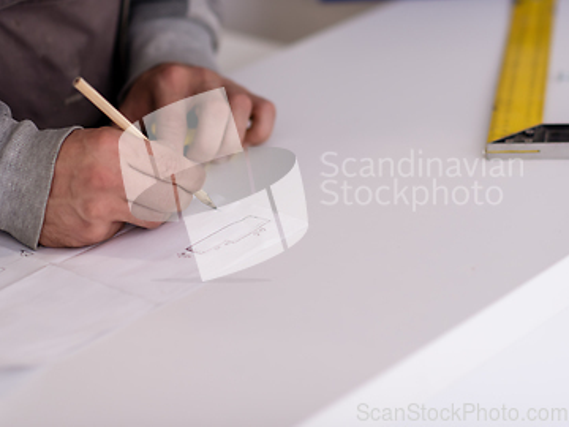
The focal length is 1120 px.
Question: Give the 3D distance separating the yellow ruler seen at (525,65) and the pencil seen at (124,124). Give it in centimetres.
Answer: 49.4

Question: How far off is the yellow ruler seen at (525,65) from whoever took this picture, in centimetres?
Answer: 120.1

